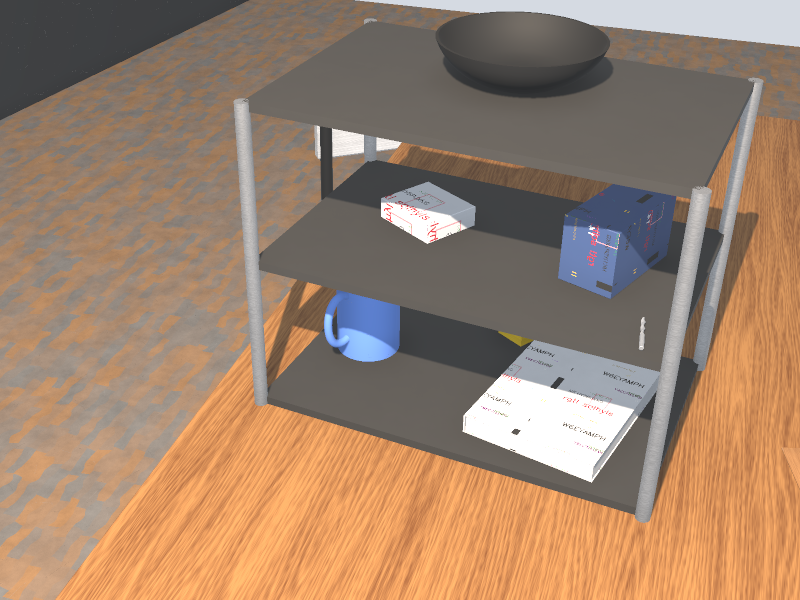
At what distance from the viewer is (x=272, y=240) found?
340.1cm

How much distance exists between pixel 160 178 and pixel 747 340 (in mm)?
2733

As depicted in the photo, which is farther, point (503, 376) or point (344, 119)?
point (503, 376)

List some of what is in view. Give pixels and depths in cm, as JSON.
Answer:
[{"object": "box", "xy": [428, 212], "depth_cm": 123.6}, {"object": "book", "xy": [562, 407], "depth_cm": 123.4}]

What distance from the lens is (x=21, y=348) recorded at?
286.9cm

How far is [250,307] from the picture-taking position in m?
1.21

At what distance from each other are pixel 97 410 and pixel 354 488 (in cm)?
164.1

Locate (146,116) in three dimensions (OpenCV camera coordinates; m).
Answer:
(-1.008, -0.730, 4.253)

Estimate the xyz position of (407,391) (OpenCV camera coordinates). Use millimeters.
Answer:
(9, 111, 1297)

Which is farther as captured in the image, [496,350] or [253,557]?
[496,350]

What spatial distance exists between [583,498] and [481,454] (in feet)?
0.40

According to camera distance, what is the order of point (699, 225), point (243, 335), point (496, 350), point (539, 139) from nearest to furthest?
point (699, 225) → point (539, 139) → point (496, 350) → point (243, 335)

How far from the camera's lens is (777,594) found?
1.04m

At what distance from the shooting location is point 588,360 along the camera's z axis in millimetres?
1315

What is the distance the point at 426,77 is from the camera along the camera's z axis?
1.16m

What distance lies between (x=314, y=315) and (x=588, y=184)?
609mm

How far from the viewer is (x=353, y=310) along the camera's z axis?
1.31 m

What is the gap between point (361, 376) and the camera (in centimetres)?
132.1
